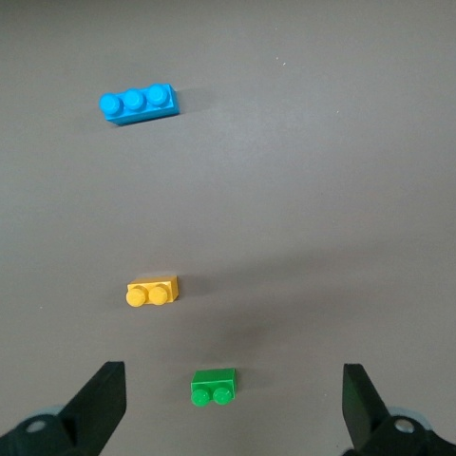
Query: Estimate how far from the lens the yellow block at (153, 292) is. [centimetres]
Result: 51 cm.
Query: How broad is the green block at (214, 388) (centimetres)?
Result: 6 cm.
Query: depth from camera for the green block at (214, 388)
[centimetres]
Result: 53 cm.
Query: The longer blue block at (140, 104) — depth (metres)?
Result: 0.48 m.
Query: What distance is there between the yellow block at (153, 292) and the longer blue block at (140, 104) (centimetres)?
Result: 25 cm.
